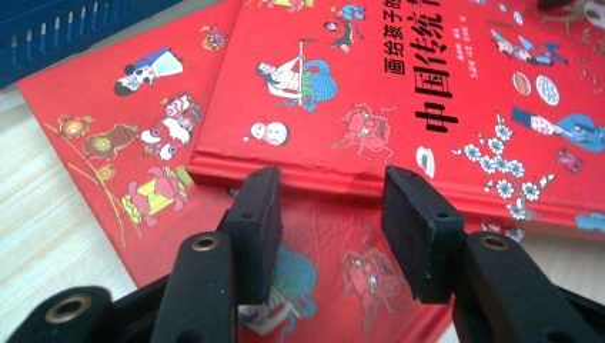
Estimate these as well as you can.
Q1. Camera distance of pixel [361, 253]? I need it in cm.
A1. Roughly 10.8 centimeters

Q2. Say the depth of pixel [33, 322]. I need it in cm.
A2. Roughly 5.0 centimeters

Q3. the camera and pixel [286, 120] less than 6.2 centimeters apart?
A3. No

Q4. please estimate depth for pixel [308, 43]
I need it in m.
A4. Roughly 0.131 meters

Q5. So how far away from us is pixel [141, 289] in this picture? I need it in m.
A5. Roughly 0.063 meters

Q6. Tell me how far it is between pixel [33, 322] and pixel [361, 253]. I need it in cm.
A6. Roughly 8.7 centimeters

